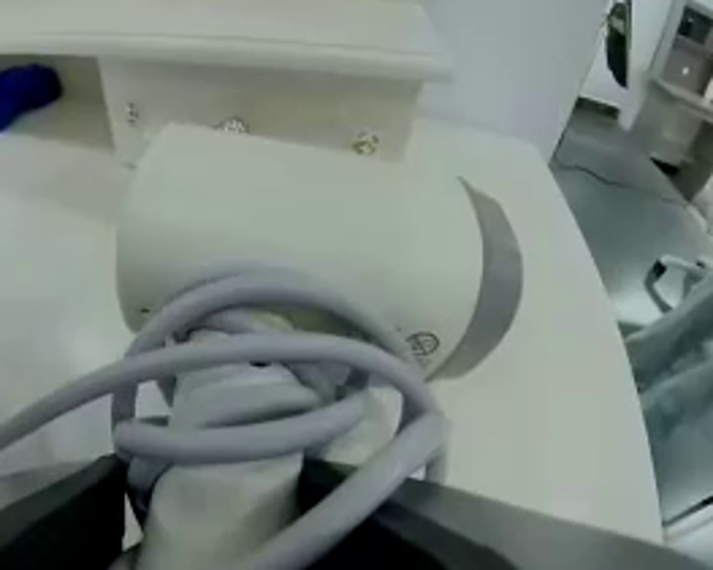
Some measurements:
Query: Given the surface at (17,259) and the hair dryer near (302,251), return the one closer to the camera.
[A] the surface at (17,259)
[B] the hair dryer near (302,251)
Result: [B] the hair dryer near (302,251)
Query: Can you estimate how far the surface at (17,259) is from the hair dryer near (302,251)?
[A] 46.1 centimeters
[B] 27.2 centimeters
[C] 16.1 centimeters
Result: [C] 16.1 centimeters
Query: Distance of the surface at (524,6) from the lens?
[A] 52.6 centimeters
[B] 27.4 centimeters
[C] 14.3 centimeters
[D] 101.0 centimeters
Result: [B] 27.4 centimeters
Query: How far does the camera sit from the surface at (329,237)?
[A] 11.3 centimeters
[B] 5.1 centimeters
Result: [A] 11.3 centimeters
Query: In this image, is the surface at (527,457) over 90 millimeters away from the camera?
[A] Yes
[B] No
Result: [A] Yes
